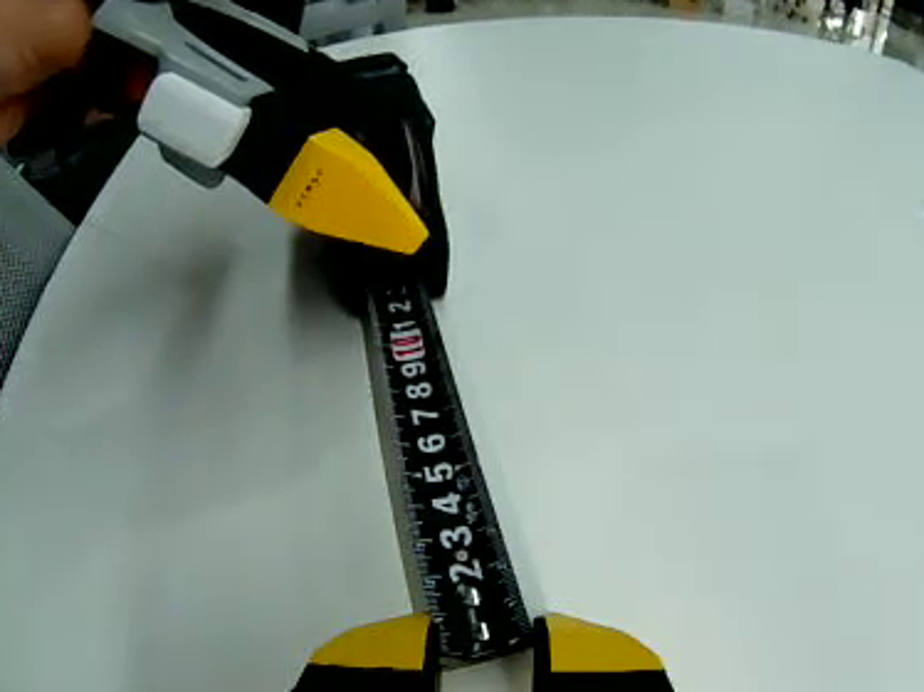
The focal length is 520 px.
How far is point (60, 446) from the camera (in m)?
0.164
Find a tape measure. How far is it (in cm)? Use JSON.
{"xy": [445, 512], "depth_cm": 12.9}
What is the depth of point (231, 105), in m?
0.133
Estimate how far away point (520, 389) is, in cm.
17.6
